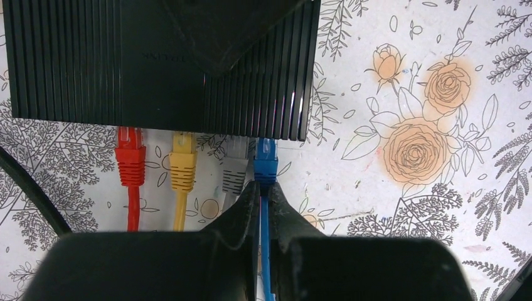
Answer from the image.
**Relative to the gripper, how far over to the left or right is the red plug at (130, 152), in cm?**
left 7.1 centimeters

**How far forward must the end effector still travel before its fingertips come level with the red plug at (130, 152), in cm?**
approx. 1.0 centimeters

